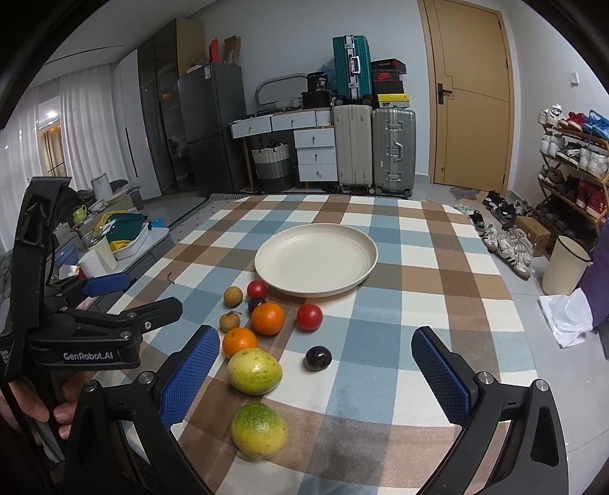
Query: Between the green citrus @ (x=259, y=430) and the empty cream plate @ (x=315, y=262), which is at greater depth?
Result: The empty cream plate
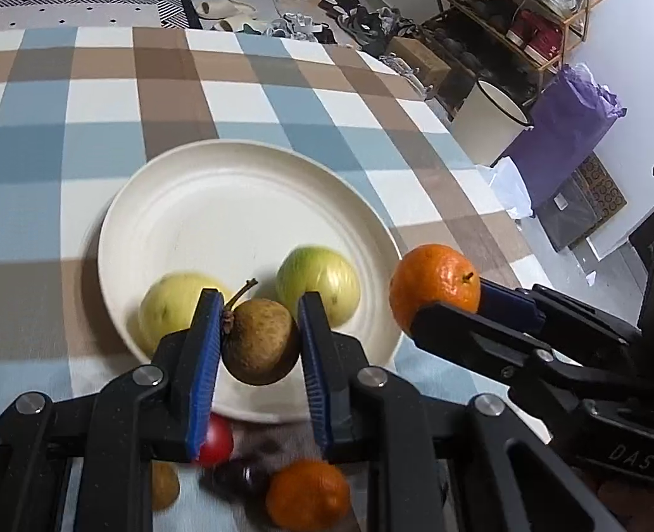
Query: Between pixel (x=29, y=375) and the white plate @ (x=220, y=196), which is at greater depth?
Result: The white plate @ (x=220, y=196)
